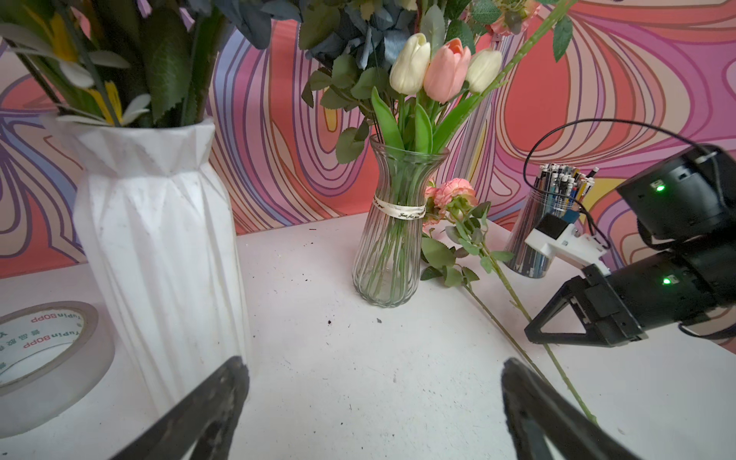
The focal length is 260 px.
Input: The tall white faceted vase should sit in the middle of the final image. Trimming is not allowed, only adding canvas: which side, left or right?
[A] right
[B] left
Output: [B]
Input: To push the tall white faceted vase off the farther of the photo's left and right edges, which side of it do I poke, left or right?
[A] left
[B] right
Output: [A]
